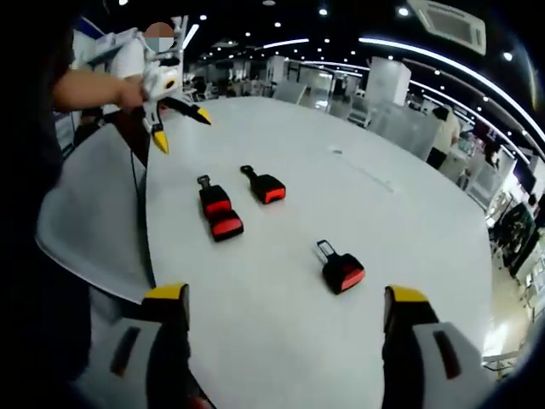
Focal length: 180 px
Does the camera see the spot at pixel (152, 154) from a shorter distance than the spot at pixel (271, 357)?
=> No
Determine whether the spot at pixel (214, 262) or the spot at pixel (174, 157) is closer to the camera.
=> The spot at pixel (214, 262)
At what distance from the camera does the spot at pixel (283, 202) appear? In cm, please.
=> ~36.0 cm
